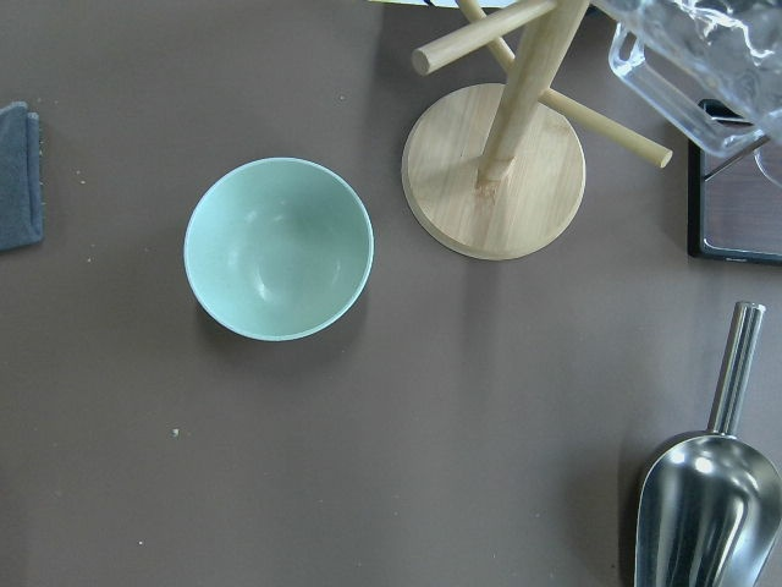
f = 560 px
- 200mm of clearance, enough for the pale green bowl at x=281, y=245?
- yes
